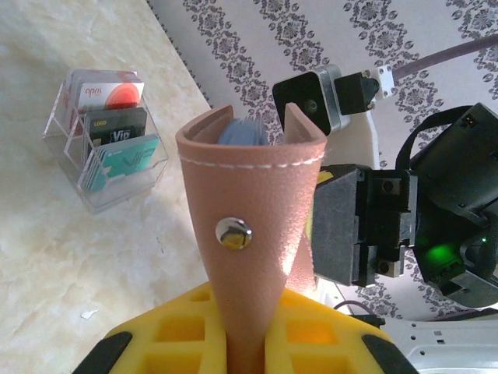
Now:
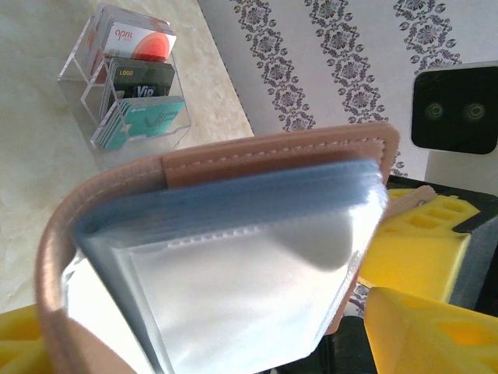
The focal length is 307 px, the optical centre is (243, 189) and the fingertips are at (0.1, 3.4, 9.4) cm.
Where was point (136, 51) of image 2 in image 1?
[108, 103]
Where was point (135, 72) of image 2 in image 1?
[108, 121]
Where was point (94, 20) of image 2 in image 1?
[66, 84]
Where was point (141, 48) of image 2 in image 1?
[112, 99]
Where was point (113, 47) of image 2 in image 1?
[85, 104]
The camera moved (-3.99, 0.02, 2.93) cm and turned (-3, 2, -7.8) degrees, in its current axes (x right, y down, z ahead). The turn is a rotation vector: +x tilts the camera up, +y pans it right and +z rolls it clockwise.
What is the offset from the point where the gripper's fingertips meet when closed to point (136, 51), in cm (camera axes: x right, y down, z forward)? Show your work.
Match in image 1: (108, 103)
Lens distortion: small
Without the rotation = (108, 103) rotated by (3, -2, 7.8) degrees = (107, 65)
Disparity in x = 107 - 136 = -29 px
Pixels from centre = 107 - 243 = -136 px
Depth = (focal length * move right - pixels from centre * move ahead) / disparity = (307 * (-3.99) - (-136) * 2.93) / (-29) = (-1224.93 - (-398.48)) / (-29) = -826.45 / (-29) = 28.5 cm
Right of the camera ≈ -10.1 cm
Down from the camera ≈ -12.9 cm
Offset = (right, down, depth) - fingertips = (-10.1, -12.9, 28.5) - (0.1, 3.4, 9.4) = (-10.2, -16.3, 19.1) cm
Between the fingers? no
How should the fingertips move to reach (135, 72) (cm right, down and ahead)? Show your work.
Match in image 1: (108, 121)
Lens distortion: small
Without the rotation = (108, 121) rotated by (3, -2, 7.8) degrees = (105, 84)
Disparity in x = 105 - 135 = -30 px
Pixels from centre = 105 - 243 = -138 px
Depth = (focal length * move right - pixels from centre * move ahead) / disparity = (307 * (-3.99) - (-138) * 2.93) / (-30) = (-1224.93 - (-404.34)) / (-30) = -820.59 / (-30) = 27.4 cm
Right of the camera ≈ -9.8 cm
Down from the camera ≈ -10.6 cm
Offset = (right, down, depth) - fingertips = (-9.8, -10.6, 27.4) - (0.1, 3.4, 9.4) = (-9.9, -14.0, 18.0) cm
Between the fingers? no
